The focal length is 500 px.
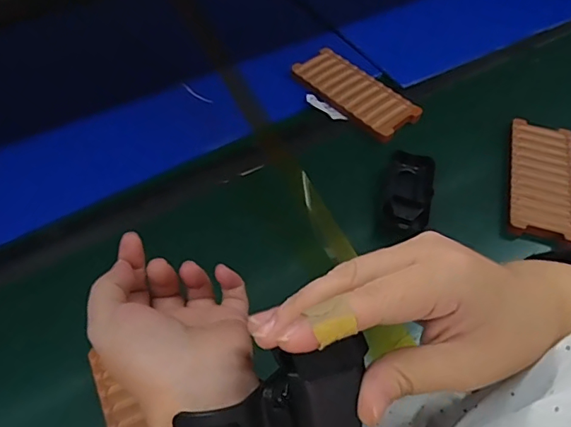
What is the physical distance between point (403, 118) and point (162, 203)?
321 mm

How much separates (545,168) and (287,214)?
317mm

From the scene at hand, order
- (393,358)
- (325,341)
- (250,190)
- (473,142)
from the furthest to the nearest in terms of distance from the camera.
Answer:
(473,142)
(250,190)
(393,358)
(325,341)

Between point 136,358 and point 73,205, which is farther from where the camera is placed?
point 73,205

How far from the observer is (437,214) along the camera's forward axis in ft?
2.82

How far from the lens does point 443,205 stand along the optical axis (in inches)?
33.73

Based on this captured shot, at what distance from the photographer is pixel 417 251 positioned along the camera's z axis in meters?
0.22

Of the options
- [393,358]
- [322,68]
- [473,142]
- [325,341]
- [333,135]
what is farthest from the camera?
[473,142]

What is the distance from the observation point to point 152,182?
566 millimetres

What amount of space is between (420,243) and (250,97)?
0.43 metres

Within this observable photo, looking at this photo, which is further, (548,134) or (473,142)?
(473,142)

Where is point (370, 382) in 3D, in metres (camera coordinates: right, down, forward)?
(0.037, 0.074, 0.215)

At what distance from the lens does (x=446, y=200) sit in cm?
85.6

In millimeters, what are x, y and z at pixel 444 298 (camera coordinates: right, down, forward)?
(65, 35, 206)

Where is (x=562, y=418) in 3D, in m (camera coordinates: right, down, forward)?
(0.108, 0.080, 0.196)

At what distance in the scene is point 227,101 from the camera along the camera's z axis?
2.143ft

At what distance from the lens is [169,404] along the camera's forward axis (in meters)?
0.22

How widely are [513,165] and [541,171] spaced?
1.35 inches

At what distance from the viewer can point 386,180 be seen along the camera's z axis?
583mm

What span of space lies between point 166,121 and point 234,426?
1.734 ft

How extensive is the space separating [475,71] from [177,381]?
0.69m

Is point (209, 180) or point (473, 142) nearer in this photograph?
point (209, 180)

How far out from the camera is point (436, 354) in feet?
0.72
